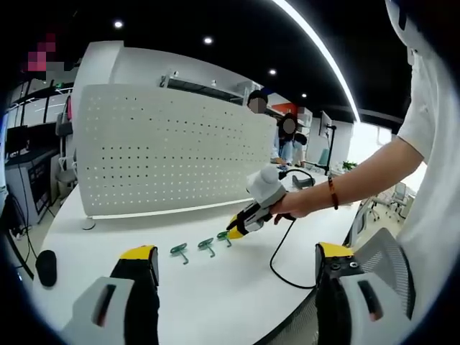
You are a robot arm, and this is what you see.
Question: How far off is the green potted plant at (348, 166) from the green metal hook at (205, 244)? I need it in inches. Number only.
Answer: 161.9

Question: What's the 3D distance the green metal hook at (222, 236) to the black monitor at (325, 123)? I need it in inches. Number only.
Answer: 86.0

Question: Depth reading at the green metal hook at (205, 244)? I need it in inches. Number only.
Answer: 13.1

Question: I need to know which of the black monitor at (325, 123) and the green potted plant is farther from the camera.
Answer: green potted plant

